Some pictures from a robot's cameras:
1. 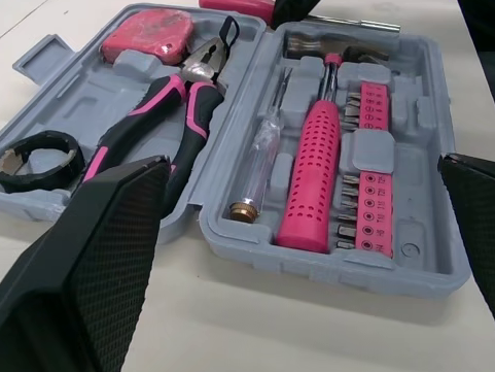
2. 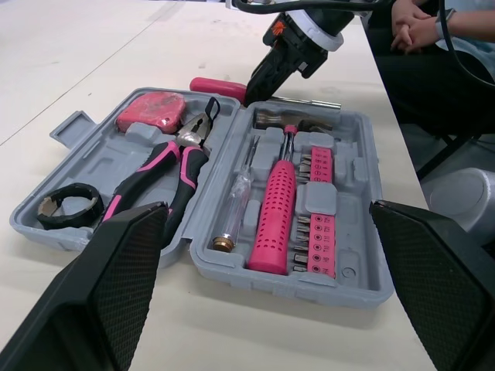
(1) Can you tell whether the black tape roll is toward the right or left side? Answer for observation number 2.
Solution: left
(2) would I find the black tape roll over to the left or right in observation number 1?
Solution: left
